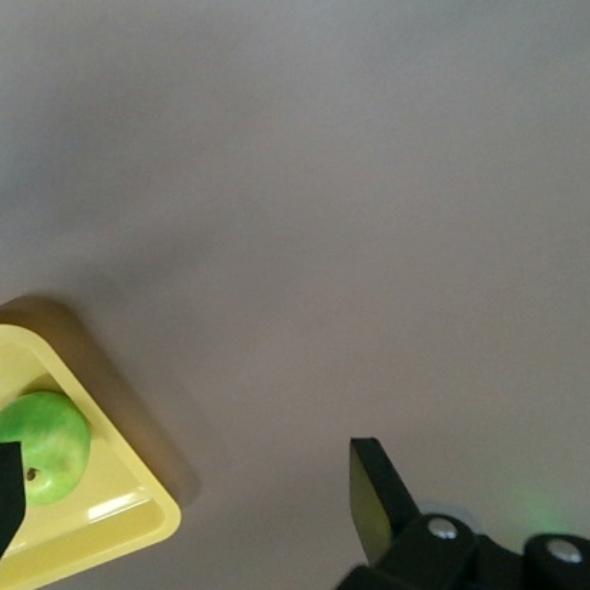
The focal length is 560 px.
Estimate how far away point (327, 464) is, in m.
0.518
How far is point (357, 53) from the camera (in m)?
0.354
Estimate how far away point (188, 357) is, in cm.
45.5
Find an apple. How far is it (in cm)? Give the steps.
Position in the image: (40, 446)
Endpoints: (8, 404), (77, 485)
Apparent size = sqrt((77 - 8)^2 + (485 - 404)^2) = 106 px
Physical size: about 8.2 cm
Depth = focal length * physical size / apparent size = 560 * 8.2 / 106 = 43.3 cm
